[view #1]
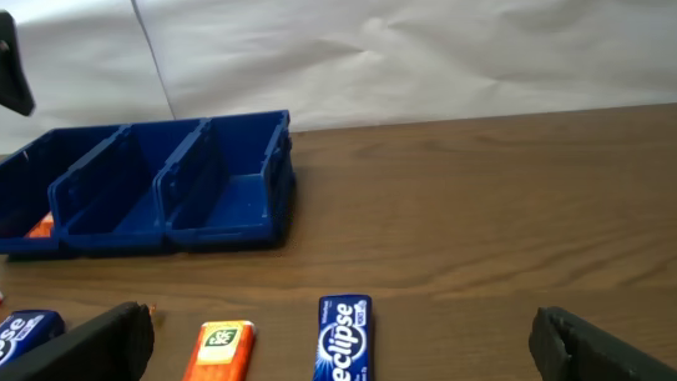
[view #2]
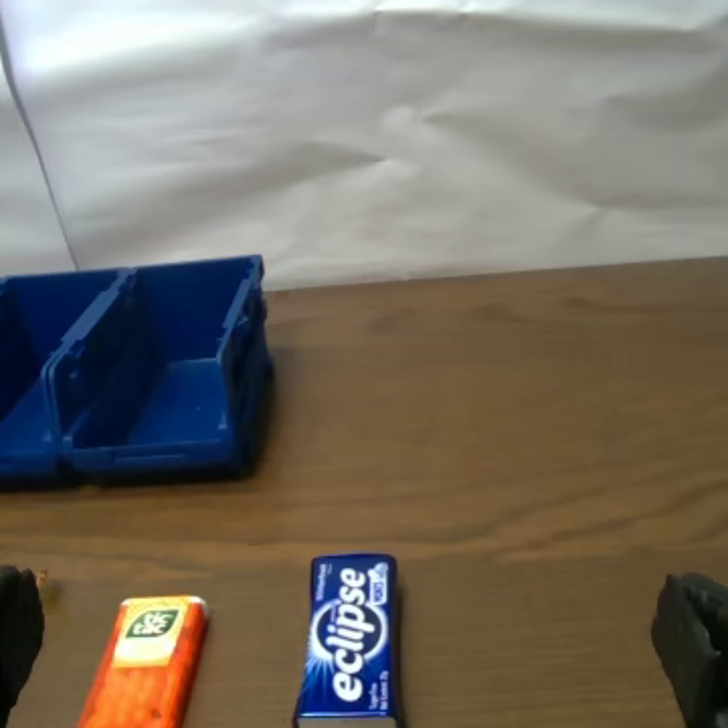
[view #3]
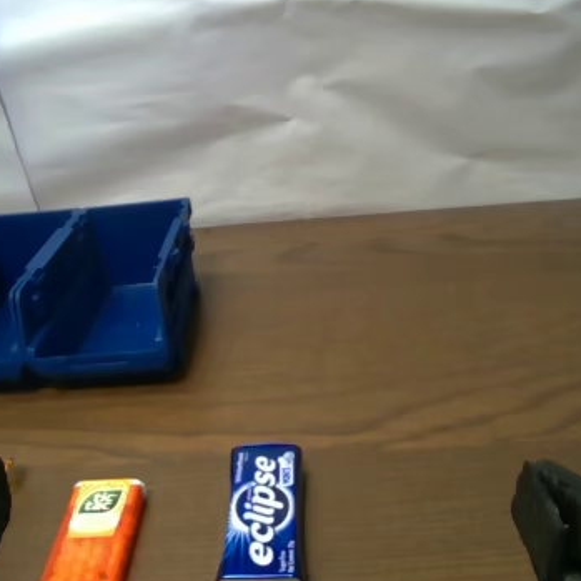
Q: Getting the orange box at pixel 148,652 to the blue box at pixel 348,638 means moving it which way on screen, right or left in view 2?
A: Right
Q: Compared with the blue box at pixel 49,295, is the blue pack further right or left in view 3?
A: Right
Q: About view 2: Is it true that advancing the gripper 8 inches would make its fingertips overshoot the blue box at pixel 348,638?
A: Yes
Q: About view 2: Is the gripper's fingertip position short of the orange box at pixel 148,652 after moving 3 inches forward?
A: Yes
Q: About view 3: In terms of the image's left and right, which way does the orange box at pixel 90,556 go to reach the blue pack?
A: Right
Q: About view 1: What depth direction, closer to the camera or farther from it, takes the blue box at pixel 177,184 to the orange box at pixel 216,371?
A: Closer
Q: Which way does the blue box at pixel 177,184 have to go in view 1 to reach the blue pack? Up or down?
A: Down
